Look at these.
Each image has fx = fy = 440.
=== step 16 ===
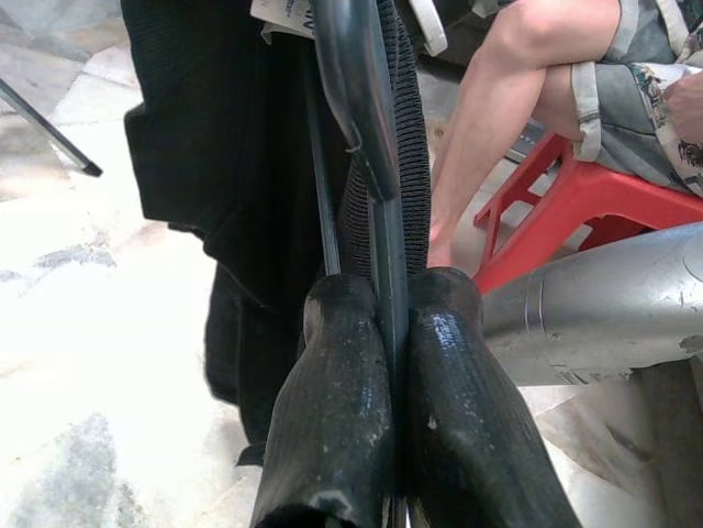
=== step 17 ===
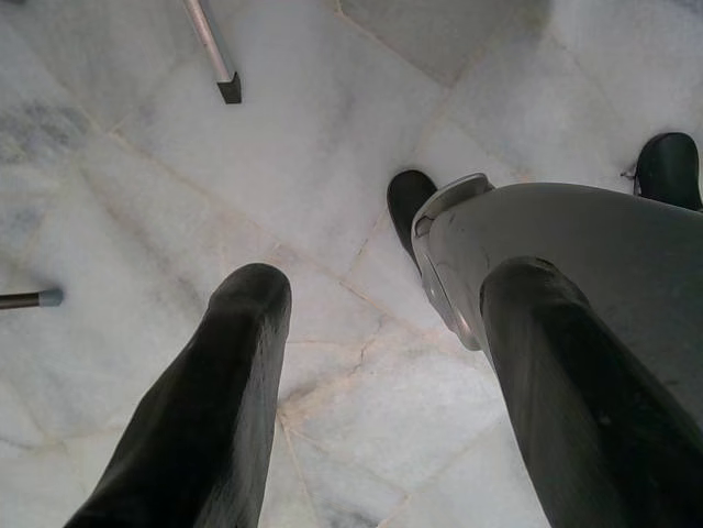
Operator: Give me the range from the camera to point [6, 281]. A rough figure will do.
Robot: About 643 mm from the camera.
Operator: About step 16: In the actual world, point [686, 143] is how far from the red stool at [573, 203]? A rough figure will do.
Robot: Roughly 163 mm in a straight line.
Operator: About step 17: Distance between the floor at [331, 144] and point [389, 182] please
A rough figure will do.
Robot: Roughly 90 mm.
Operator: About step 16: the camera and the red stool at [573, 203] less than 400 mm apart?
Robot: No.
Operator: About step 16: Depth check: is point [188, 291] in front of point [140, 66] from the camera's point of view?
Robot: No.
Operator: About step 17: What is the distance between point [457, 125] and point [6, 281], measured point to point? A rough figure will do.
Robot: Looks like 676 mm.
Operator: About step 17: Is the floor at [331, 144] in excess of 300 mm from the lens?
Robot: Yes.
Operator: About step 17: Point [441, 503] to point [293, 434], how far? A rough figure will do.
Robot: About 250 mm, straight-line.
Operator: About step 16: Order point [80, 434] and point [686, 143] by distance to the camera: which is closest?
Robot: Point [686, 143], by the look of it.
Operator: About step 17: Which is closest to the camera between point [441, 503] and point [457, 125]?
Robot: Point [457, 125] is closer to the camera.
